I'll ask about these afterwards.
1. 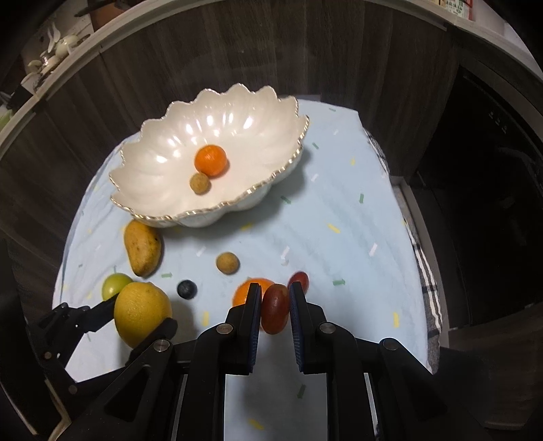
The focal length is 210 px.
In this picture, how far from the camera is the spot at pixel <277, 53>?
It's about 366 mm away.
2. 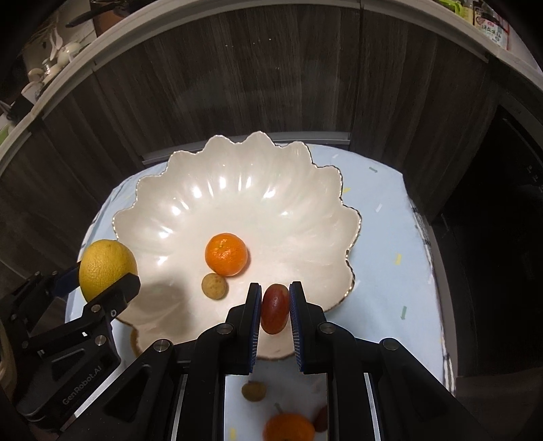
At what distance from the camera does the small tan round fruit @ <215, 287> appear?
I'd say 199 mm.
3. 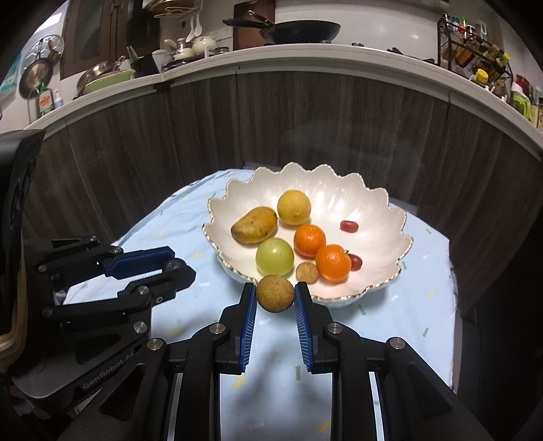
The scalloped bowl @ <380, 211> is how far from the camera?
Its depth is about 300 mm.
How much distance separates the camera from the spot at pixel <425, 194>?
Estimated at 445 mm.
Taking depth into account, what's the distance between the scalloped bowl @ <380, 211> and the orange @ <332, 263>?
Just about 138 mm.
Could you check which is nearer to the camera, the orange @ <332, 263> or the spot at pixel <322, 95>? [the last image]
The orange @ <332, 263>, by the look of it.
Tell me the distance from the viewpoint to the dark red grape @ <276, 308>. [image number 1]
Maybe 109 mm.
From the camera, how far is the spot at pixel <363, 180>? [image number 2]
It's 277 mm away.
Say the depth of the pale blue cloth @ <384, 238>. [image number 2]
Close to 229 mm.
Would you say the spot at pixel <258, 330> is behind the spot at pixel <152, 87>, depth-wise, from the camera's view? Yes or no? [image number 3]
No.
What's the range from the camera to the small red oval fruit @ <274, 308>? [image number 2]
Roughly 110 mm.
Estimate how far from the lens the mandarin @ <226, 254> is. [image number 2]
203 mm or so.
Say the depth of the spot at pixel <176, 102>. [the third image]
About 645 mm from the camera.
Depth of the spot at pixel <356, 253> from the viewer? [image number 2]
It's 226 mm away.
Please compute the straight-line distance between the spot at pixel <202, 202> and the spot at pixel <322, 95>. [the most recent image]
About 390 mm.
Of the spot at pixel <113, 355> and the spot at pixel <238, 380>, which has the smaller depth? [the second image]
Pretty sure it's the spot at pixel <113, 355>.
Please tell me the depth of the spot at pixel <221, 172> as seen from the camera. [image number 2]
Close to 275 mm.
